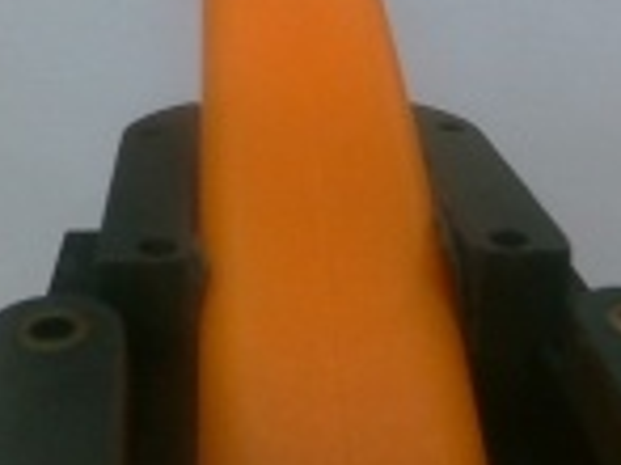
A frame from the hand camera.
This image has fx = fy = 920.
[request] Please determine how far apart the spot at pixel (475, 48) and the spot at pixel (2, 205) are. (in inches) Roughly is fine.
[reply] Looks like 6 in.
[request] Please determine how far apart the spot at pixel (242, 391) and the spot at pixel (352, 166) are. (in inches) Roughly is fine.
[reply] Looks like 1 in.
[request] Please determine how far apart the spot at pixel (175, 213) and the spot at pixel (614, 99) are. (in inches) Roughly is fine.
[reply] Looks like 8 in.
